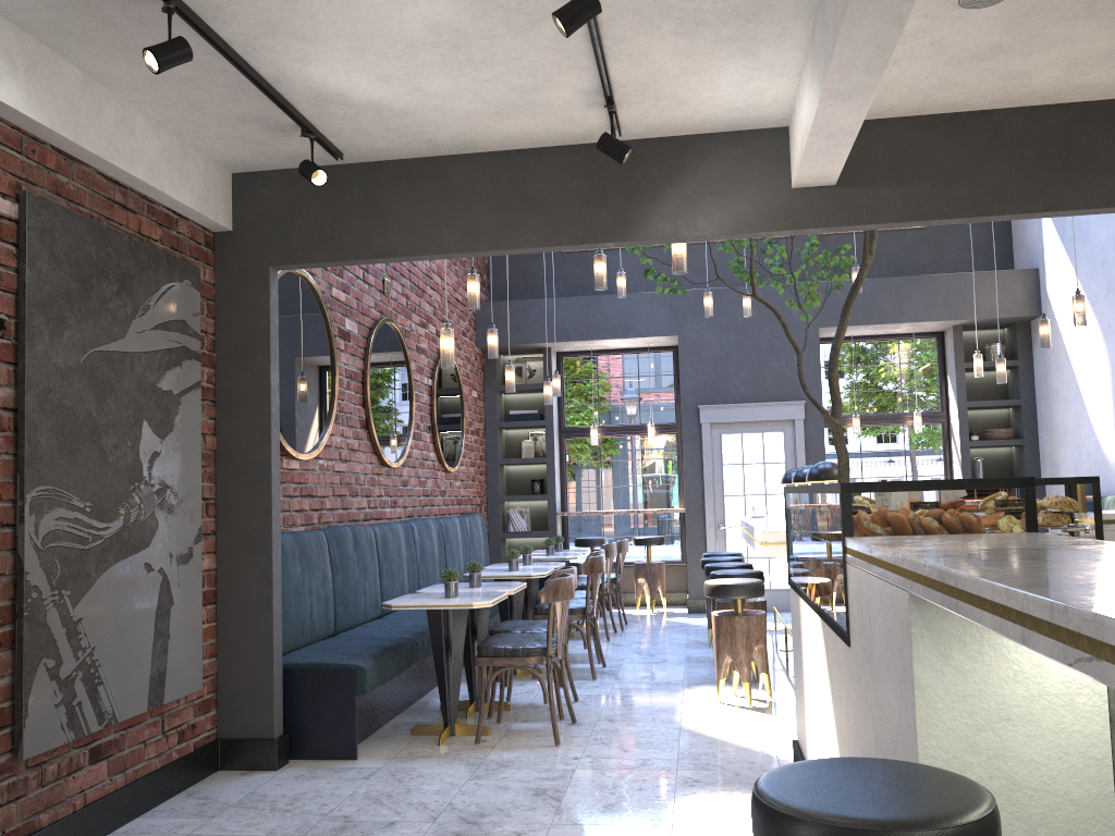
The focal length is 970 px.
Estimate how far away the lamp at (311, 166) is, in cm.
437.9
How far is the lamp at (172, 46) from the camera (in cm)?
319.9
